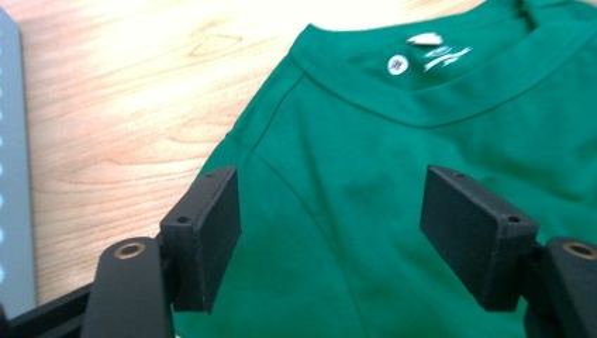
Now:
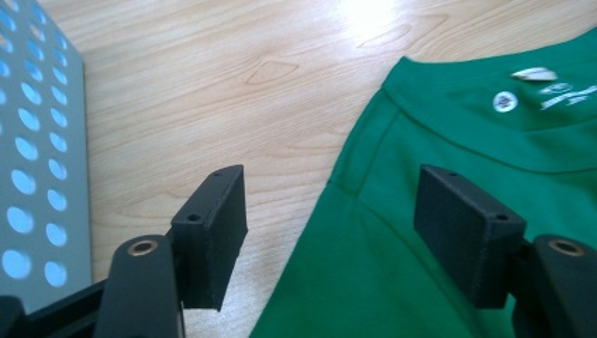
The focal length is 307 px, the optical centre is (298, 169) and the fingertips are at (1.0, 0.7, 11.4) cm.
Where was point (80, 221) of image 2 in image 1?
[20, 189]
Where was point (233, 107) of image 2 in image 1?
[176, 78]
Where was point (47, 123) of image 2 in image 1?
out of view
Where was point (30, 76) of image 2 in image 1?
out of view
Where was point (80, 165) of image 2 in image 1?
[20, 136]
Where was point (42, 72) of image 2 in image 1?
out of view
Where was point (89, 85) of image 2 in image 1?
[27, 55]
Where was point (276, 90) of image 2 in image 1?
[219, 62]
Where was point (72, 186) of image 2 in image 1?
[11, 155]
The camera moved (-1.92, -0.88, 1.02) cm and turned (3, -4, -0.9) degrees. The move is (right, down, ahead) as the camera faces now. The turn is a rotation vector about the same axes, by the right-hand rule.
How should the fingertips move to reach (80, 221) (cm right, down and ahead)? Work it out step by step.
In image 1: (20, 189)
Lens distortion: small
Corrected for the turn = (20, 189) rotated by (-3, 4, 0.9) degrees = (55, 200)
Parallax in x = 55 − 80 = -25 px
Pixels from centre = 55 − 298 = -243 px
Depth = (focal length × move right − pixels from centre × move ahead) ÷ parallax = (307 × (-1.92) − (-243) × 1.02) ÷ (-25) = (-589.44 − (-247.86)) ÷ (-25) = -341.58 ÷ (-25) = 13.7 cm
Right of the camera ≈ -9.9 cm
Down from the camera ≈ 2.4 cm
From the fingertips = (right, down, depth) − fingertips = (-9.9, 2.4, 13.7) − (1.0, 0.7, 11.4) = (-10.9, 1.7, 2.3) cm
Between the fingers? no
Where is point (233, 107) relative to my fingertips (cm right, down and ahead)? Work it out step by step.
In image 1: (176, 78)
Lens distortion: small
Corrected for the turn = (176, 78) rotated by (-3, 4, 0.9) degrees = (203, 96)
Parallax in x = 203 − 233 = -30 px
Pixels from centre = 203 − 298 = -95 px
Depth = (focal length × move right − pixels from centre × move ahead) ÷ parallax = (307 × (-1.92) − (-95) × 1.02) ÷ (-30) = (-589.44 − (-96.9)) ÷ (-30) = -492.54 ÷ (-30) = 16.4 cm
Right of the camera = (x − centre x) × depth ÷ focal length = (233 − 298) × 16.4 ÷ 307 = -3.5 cm
Down from the camera = (y − centre y) × depth ÷ focal length = (107 − 169) × 16.4 ÷ 307 = -3.3 cm
From the fingertips = (right, down, depth) − fingertips = (-3.5, -3.3, 16.4) − (1.0, 0.7, 11.4) = (-4.5, -4.0, 5.0) cm
Between the fingers? no
